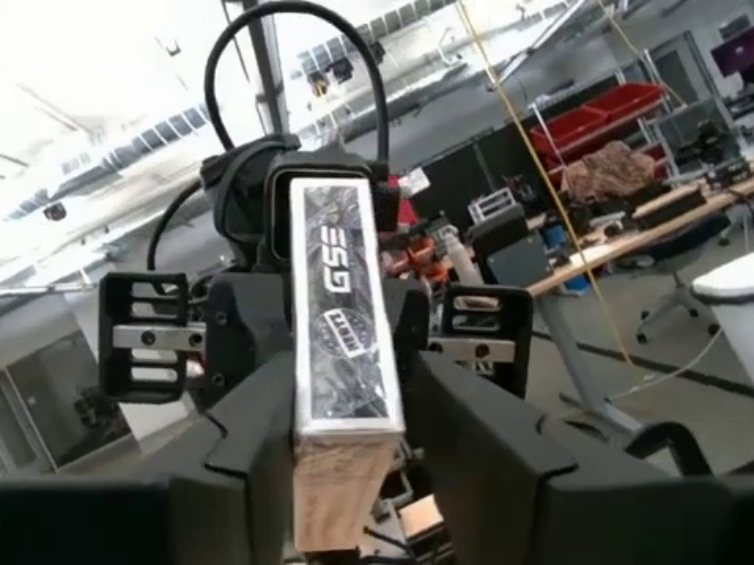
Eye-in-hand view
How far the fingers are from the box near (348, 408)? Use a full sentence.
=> Right now, the box near (348, 408) is 22 mm from the gripper tips.
